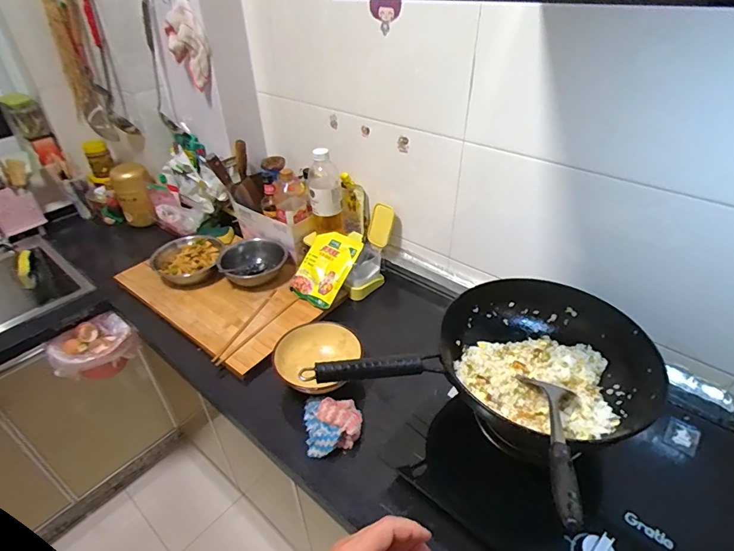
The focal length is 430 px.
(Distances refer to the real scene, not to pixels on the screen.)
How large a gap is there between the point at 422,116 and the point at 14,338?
1417 mm

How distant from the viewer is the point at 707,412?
0.764m

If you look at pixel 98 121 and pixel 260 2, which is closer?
pixel 260 2

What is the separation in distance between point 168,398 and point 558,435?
4.018ft

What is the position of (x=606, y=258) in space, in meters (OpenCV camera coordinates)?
(0.490, -0.035, 0.878)

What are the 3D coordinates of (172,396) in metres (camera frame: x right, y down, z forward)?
(-0.621, 0.386, 1.367)

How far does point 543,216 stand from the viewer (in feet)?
3.004

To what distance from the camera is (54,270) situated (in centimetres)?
130.7

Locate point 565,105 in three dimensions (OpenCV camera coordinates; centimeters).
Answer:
(35.1, -30.1, 75.7)

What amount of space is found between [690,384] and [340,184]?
0.825 m

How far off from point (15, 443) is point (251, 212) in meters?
0.898

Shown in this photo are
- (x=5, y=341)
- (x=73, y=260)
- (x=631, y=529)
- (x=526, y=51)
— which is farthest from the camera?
(x=73, y=260)

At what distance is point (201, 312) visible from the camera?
3.371 ft

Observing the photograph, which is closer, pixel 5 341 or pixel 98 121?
pixel 5 341

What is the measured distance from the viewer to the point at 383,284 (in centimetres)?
109.4

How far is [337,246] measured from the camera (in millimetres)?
1052

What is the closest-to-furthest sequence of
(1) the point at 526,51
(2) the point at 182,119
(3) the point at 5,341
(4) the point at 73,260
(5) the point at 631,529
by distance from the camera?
(5) the point at 631,529
(1) the point at 526,51
(3) the point at 5,341
(2) the point at 182,119
(4) the point at 73,260

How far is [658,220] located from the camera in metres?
0.783

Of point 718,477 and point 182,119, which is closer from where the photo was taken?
point 718,477

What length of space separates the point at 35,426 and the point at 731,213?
170.1cm

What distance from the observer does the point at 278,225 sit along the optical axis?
1.110m

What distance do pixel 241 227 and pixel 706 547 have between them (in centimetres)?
115.5

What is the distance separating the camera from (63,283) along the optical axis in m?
1.297
